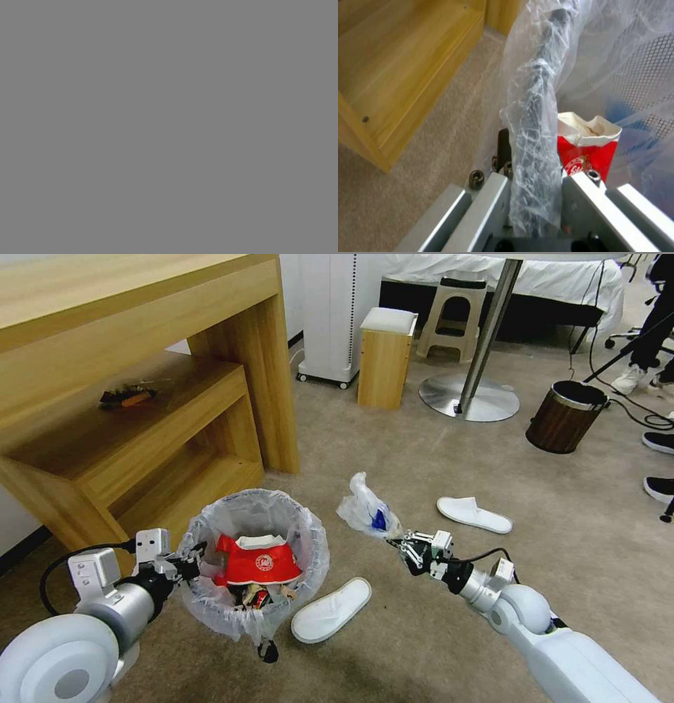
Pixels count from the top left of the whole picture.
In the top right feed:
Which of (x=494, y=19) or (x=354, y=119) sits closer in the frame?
(x=354, y=119)

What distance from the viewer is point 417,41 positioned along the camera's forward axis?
1.879 feet

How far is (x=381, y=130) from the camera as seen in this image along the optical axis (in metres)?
0.423

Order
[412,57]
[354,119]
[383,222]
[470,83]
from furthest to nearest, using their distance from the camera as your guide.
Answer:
[470,83] > [412,57] > [383,222] > [354,119]

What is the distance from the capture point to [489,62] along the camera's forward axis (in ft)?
2.426

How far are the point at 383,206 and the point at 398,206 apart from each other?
0.115ft

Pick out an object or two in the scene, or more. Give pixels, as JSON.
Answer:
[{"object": "red paper carton", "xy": [588, 154]}]

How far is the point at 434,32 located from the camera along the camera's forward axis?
607mm

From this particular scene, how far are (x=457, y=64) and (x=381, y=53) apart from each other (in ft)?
0.785

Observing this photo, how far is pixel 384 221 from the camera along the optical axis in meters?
0.428

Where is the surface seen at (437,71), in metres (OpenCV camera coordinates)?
(-0.215, -0.131, 0.540)

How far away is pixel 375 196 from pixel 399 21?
0.435 m

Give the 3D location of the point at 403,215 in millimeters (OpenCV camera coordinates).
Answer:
(-265, 172, 443)

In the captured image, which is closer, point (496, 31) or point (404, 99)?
point (404, 99)

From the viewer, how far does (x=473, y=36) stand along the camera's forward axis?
2.314ft

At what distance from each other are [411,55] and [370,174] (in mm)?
286

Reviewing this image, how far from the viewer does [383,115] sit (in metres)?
0.440

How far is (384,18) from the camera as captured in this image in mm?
582
